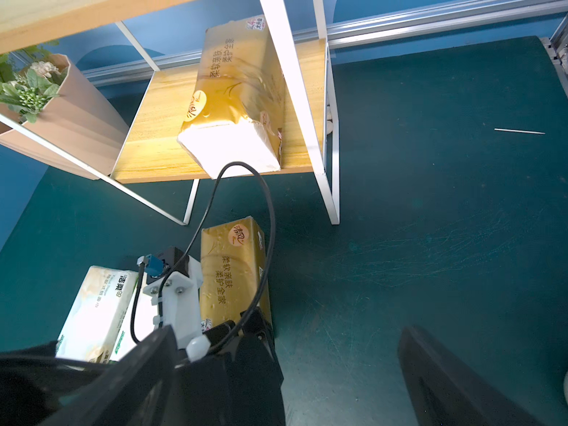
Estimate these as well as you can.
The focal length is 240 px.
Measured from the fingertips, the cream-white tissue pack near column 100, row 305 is 0.424 meters away.
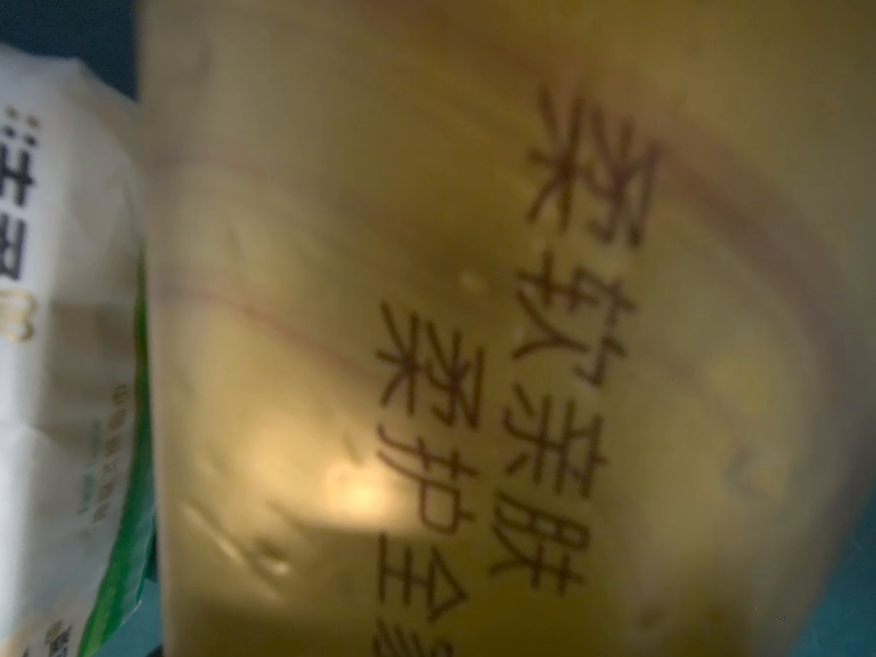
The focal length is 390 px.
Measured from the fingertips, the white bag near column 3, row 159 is 0.108 meters away.
